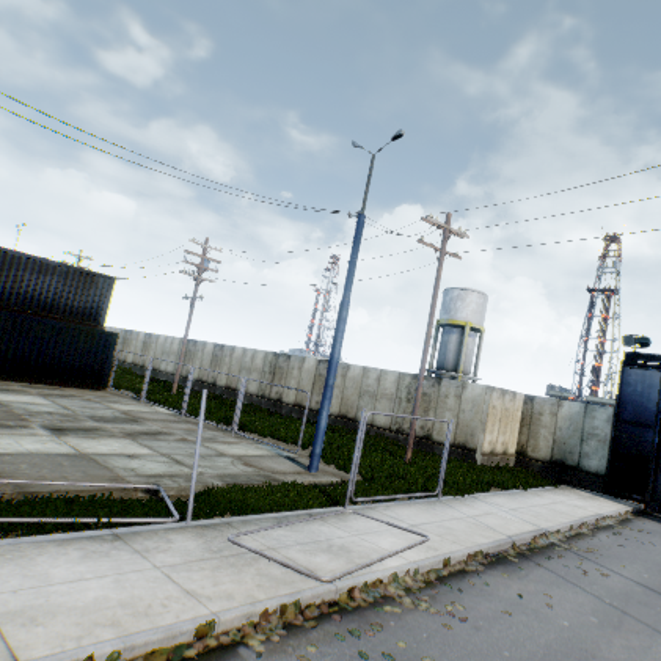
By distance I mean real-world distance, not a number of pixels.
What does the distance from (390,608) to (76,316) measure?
2574cm

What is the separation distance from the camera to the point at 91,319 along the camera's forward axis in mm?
28546

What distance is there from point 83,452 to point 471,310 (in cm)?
3608

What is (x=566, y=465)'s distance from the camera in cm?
2117

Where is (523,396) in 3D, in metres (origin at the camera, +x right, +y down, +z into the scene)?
(9.36, 3.24, 23.18)

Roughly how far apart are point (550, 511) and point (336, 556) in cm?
934

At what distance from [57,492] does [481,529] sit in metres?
8.49

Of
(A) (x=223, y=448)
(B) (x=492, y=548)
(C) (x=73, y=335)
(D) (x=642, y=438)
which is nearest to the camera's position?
(B) (x=492, y=548)

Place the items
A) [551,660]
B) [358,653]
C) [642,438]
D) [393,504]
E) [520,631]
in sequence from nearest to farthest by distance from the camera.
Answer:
[358,653]
[551,660]
[520,631]
[393,504]
[642,438]

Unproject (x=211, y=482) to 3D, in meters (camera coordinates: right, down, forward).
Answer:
(-2.57, 3.43, 11.54)

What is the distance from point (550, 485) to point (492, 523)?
365 inches

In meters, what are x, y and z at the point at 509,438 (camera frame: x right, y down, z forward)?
(8.39, 5.10, 22.45)

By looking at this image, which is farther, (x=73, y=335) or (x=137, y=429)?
(x=73, y=335)

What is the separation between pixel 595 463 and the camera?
20.3 meters

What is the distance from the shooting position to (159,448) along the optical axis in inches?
571

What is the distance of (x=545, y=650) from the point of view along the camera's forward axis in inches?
246

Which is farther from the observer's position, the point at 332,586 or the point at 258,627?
the point at 332,586

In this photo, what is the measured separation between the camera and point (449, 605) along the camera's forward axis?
7.25 metres

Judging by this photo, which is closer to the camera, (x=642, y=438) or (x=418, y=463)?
(x=418, y=463)

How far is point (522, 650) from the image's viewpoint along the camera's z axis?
617cm

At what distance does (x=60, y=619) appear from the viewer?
524 cm

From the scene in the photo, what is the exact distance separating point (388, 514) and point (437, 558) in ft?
8.45

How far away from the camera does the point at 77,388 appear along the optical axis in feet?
84.7
